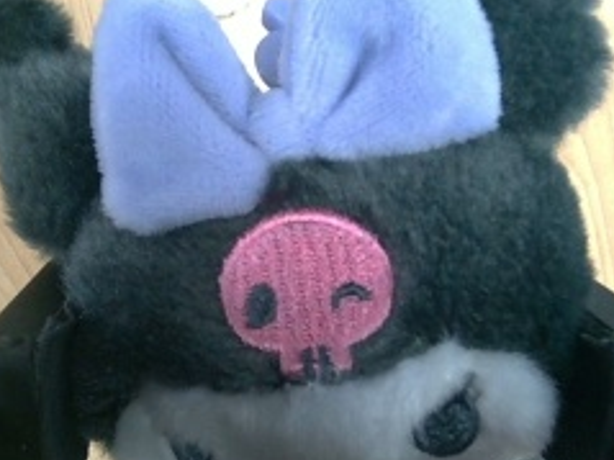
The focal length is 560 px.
Pixel (371, 78) has a depth from the camera of 63 mm.
From the viewpoint of this photo, pixel (44, 176) is 67 mm away.
The picture puts the plush toy at pixel (312, 170) at a depth of 64 mm.
